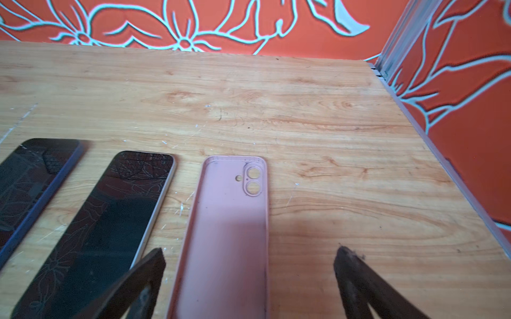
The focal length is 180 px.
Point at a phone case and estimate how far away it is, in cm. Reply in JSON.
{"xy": [221, 284], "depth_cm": 14.1}
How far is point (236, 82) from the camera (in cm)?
32.1
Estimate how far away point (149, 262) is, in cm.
8.2
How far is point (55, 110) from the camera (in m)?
0.262
